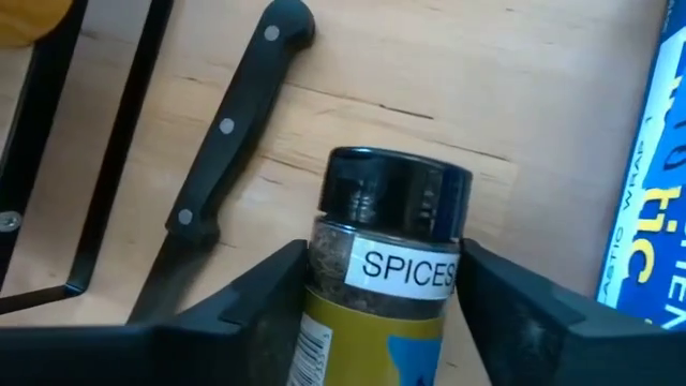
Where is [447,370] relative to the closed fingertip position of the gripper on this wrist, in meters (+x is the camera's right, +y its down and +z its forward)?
(0.025, 0.045, 0.015)

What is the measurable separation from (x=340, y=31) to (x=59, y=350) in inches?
5.26

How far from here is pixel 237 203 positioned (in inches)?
5.66

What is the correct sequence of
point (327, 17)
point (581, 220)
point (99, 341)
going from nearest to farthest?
1. point (99, 341)
2. point (581, 220)
3. point (327, 17)

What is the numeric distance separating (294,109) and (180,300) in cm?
9.5

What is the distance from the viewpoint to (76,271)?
160 millimetres

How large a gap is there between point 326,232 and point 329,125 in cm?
6.1

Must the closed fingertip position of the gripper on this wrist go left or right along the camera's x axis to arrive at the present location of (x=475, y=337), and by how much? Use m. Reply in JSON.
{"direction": "right", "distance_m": 0.022}

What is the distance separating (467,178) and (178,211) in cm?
11.0

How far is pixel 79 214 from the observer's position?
0.529 ft

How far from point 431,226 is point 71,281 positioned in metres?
0.172

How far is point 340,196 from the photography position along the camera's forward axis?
8.9 centimetres

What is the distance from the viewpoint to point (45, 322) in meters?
0.163

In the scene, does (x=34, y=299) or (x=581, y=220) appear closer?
(x=581, y=220)

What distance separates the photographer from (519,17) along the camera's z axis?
12.4 cm

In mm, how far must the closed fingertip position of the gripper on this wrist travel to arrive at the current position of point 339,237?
28

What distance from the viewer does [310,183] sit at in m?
0.138

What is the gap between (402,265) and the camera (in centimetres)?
8.2

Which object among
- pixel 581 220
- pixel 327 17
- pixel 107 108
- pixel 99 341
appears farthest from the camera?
pixel 107 108

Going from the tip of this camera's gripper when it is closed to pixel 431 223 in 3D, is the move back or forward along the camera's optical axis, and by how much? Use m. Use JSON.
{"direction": "back", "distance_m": 0.025}

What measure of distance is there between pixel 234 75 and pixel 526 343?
0.132m

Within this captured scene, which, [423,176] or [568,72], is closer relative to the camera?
[423,176]

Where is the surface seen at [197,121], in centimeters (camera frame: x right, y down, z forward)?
(-6.6, -3.2, 15.0)

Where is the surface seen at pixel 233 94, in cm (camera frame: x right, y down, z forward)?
(-4.6, -3.9, 13.6)

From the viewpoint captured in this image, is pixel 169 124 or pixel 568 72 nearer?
pixel 568 72

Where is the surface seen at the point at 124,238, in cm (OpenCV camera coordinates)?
(-10.2, 2.0, 15.6)

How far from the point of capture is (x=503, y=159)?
123mm
